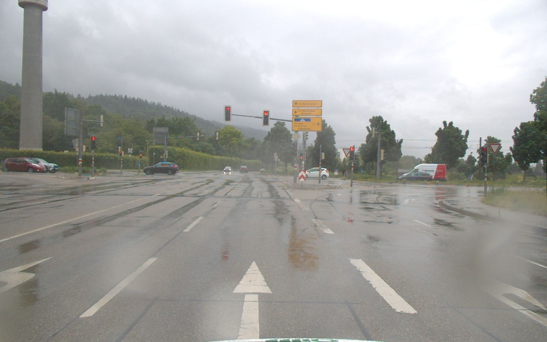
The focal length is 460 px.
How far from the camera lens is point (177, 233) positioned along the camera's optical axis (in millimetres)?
10069

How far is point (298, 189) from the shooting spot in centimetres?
3003

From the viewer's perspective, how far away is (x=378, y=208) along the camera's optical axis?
61.6 feet

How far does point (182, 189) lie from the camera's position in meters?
25.8

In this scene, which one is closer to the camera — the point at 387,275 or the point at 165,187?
the point at 387,275

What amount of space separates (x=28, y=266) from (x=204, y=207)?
30.5 ft

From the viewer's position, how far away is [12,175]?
42918 millimetres

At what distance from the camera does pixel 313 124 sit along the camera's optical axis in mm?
39968

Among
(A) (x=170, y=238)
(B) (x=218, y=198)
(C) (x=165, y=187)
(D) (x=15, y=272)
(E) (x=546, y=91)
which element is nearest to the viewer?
(D) (x=15, y=272)

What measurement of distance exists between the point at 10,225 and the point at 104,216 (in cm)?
240

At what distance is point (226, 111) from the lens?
131ft

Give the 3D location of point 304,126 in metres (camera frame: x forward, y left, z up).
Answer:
(40.06, -2.34, 3.49)

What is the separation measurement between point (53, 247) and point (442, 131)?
67.2 m

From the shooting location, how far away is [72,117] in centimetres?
4336

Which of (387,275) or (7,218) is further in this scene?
(7,218)

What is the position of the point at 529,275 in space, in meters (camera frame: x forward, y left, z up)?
(7.24, -3.96, -1.60)

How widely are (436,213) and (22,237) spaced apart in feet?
47.8

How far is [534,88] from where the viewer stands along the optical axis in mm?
33559

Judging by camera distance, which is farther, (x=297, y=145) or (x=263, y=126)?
(x=263, y=126)

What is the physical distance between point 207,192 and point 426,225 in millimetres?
13612

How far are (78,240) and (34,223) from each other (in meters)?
3.23

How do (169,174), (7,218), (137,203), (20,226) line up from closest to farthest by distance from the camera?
1. (20,226)
2. (7,218)
3. (137,203)
4. (169,174)

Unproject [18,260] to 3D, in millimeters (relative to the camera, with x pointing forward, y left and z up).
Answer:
(7172, 4053, -1375)
